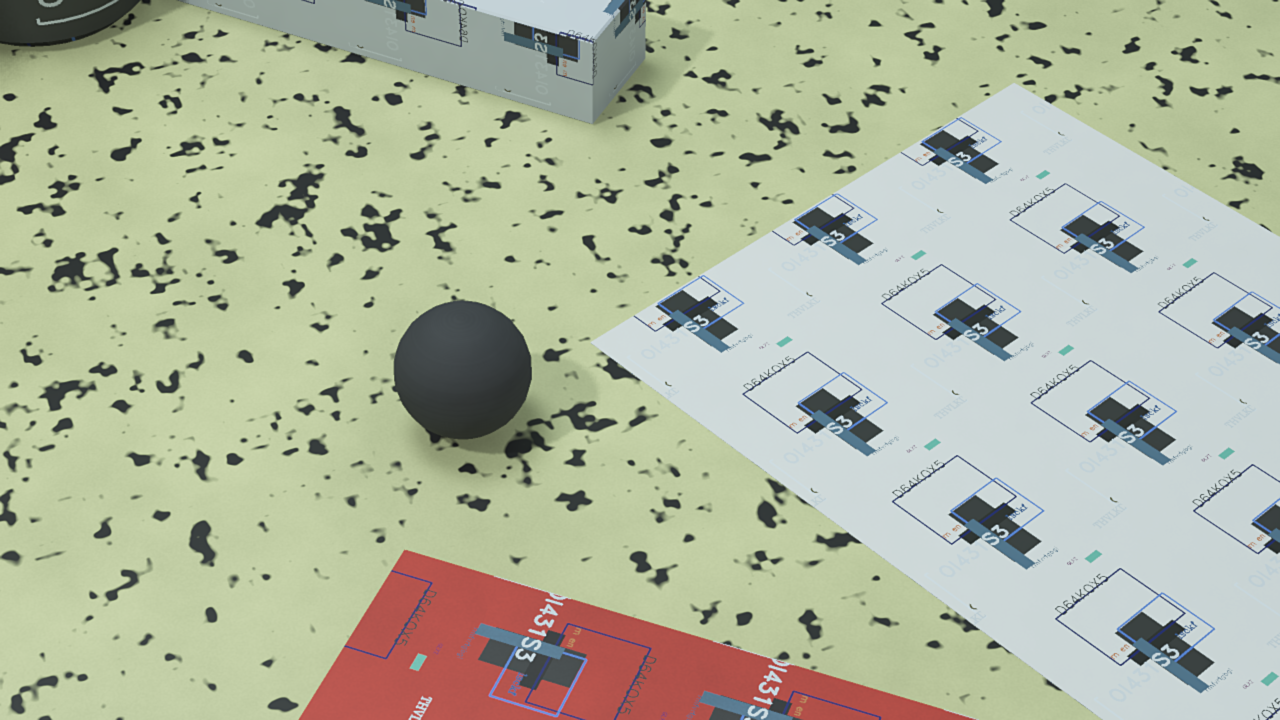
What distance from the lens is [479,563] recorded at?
30.07 inches

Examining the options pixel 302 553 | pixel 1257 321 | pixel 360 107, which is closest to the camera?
pixel 302 553

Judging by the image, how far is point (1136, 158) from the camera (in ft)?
2.987

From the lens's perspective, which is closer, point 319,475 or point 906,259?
point 319,475

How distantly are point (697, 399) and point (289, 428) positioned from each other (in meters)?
0.129

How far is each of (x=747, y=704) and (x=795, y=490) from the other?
0.105 m

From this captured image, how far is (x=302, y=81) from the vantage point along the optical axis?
0.939 meters

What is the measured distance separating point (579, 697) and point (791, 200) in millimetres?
251

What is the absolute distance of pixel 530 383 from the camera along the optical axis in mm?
793

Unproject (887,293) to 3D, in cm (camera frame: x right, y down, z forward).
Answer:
(8.2, -2.2, 85.5)

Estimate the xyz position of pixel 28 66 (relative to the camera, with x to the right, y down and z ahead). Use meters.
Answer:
(-0.224, -0.108, 0.944)

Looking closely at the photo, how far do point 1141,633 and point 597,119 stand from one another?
292mm

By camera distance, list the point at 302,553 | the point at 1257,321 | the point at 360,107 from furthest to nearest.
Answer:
1. the point at 360,107
2. the point at 1257,321
3. the point at 302,553

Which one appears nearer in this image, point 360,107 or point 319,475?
point 319,475

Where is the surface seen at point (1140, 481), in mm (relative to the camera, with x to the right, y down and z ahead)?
(154, 37, 792)

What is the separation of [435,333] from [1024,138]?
0.254 m

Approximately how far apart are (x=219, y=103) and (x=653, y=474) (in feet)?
0.800

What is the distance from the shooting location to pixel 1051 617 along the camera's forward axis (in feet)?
2.461

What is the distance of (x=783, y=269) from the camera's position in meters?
0.864

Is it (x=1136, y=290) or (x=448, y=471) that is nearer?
(x=448, y=471)

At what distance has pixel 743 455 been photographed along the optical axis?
2.620 ft

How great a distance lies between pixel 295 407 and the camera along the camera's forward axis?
0.812 m

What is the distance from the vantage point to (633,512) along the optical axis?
780 millimetres
